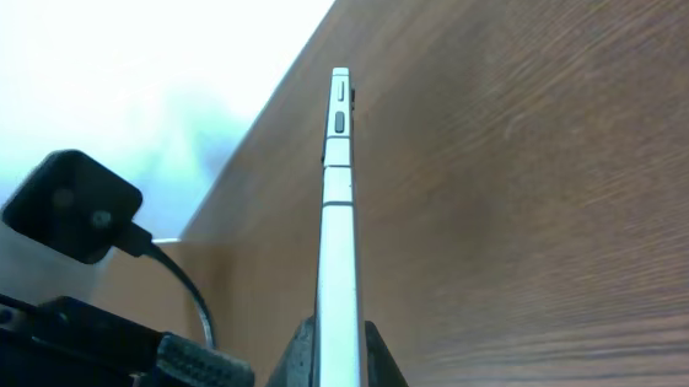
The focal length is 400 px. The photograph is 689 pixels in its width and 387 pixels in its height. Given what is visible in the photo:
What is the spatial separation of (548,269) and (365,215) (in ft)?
0.620

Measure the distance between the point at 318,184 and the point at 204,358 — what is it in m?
0.320

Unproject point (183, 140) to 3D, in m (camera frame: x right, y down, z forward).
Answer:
(-0.253, -0.083, 0.626)

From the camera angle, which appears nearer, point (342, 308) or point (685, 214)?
point (342, 308)

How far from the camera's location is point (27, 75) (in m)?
0.440

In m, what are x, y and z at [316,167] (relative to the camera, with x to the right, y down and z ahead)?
(-0.034, -0.031, 0.485)

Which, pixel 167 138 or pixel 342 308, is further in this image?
pixel 167 138

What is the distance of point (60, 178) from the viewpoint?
180 mm

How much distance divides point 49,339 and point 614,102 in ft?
0.989

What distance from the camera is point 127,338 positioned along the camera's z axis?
186 mm

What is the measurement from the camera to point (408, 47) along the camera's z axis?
0.356m

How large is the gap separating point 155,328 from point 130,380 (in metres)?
0.795

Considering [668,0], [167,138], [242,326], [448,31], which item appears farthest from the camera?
[242,326]

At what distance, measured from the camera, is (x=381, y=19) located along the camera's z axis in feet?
1.268

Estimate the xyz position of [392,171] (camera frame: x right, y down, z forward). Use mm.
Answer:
(45, -21, 373)

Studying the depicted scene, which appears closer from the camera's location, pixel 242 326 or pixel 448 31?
pixel 448 31

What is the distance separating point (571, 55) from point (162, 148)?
577 millimetres

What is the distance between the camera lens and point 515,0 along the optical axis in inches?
10.67

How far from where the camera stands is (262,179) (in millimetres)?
616

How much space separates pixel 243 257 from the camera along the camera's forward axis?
2.219 feet

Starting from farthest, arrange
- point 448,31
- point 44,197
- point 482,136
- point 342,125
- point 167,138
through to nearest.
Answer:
point 167,138 → point 448,31 → point 482,136 → point 44,197 → point 342,125

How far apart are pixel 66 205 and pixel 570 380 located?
0.956ft

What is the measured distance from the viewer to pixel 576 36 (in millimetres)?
238
